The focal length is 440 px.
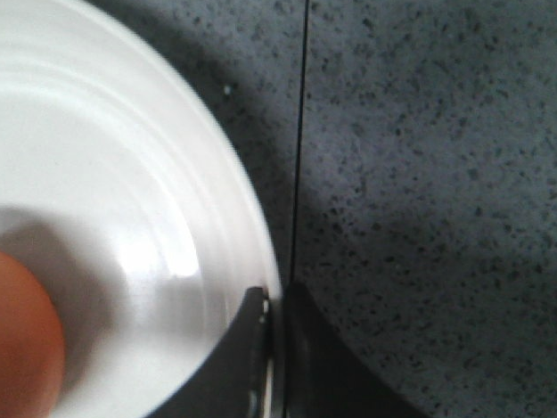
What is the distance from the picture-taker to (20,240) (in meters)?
0.14

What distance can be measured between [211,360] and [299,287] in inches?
1.56

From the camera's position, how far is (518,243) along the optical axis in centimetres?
13.7

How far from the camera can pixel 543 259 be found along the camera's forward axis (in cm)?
13.7

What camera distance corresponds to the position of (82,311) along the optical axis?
0.468 ft

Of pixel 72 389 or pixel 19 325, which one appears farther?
pixel 72 389

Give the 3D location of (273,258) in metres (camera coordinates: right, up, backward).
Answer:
(-0.001, -0.013, -0.115)

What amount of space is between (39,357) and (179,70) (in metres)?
0.10

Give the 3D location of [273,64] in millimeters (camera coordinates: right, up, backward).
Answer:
(-2, 47, -141)

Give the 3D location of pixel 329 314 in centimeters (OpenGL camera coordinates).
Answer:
(1.7, -3.4, -14.4)

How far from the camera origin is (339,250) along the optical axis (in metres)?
0.14

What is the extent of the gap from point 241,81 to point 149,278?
70 millimetres

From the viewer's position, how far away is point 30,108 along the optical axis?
0.14 metres

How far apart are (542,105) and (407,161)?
43mm

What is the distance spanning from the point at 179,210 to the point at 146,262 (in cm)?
2.0

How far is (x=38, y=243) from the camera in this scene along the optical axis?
0.14 metres

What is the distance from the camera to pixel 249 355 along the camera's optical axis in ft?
0.27

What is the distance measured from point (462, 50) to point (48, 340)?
0.15 meters

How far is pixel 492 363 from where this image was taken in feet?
0.46
